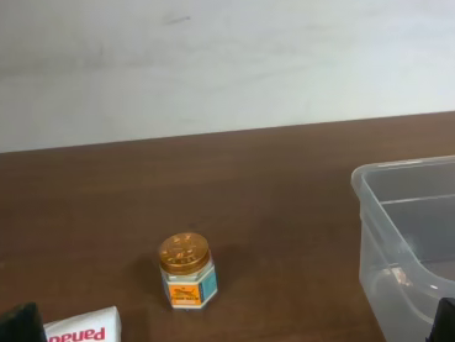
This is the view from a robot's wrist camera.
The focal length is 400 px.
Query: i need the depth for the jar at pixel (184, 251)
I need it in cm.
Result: 29.9
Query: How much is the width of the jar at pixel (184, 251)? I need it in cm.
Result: 3.9
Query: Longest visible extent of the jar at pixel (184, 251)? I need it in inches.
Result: 2.3
